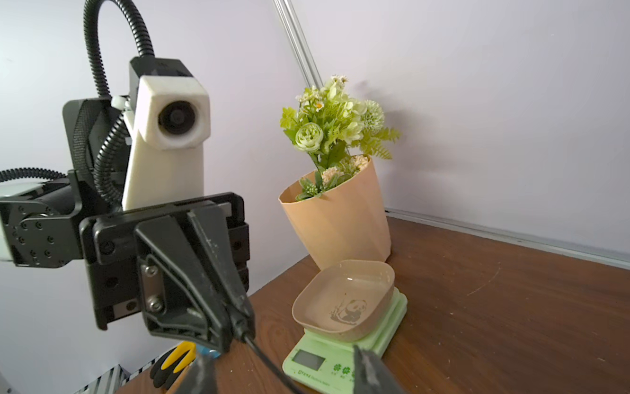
Q1. How far back from the lens is the point at (263, 77), in centimeters? Roughly is fine. Digits only.
A1. 77

Q2. The point at (274, 117) is how far from the camera, in centimeters? Roughly is fine. Digits only.
A2. 79

Q3. quick check: the point at (490, 260) or the point at (277, 60) closer to cam?
A3. point at (490, 260)

Q4. closer to camera: the point at (487, 317) or the point at (563, 344)?
A4. point at (563, 344)

Q5. So how far is the point at (33, 367) from the point at (490, 260), in centimeters? Roughly is fine. Digits only.
A5. 90

Q6. Looking at this photo, what's the depth of the point at (33, 367), in centimeters? Roughly is fine. Digits only.
A6. 61

Q7. Distance between the point at (263, 77) and the point at (563, 344) please
I need it in centimeters. Roughly is fine. Digits only.
A7. 70

